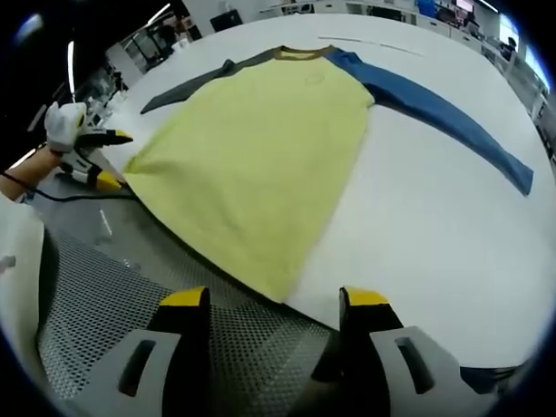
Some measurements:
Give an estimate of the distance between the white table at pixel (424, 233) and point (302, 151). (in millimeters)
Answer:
140 millimeters.
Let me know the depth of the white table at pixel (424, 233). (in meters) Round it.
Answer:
0.13 meters.
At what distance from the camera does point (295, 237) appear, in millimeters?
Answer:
155 millimeters.
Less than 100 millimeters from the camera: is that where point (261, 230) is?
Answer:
Nope.
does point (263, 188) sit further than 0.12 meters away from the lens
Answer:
Yep.
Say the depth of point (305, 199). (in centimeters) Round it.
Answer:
17 centimeters.
